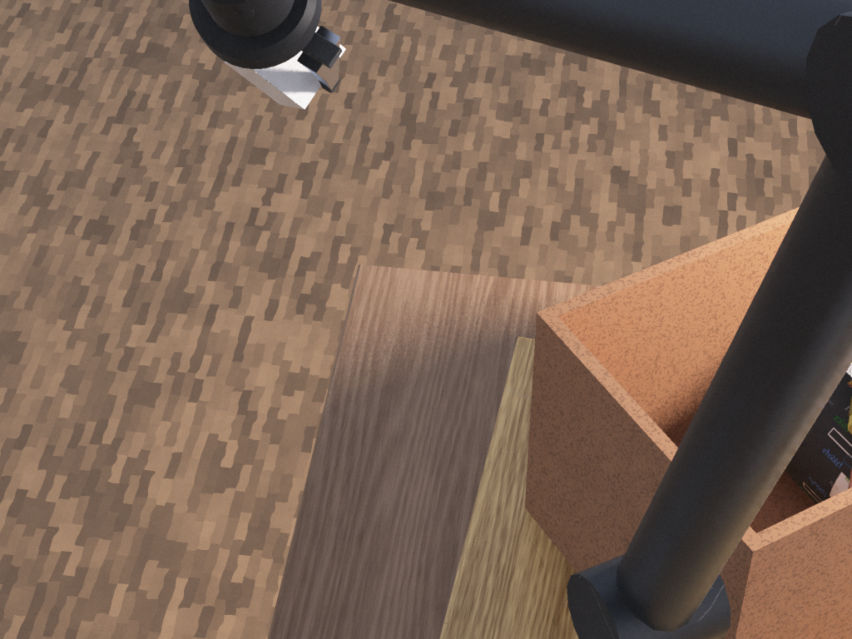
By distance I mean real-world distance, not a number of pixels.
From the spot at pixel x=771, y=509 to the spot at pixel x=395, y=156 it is 141.5 cm.
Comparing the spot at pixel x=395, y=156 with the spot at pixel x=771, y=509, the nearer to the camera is the spot at pixel x=771, y=509.
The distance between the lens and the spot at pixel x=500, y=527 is 108.5 cm.
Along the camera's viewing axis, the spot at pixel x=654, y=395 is 107.9 cm out.
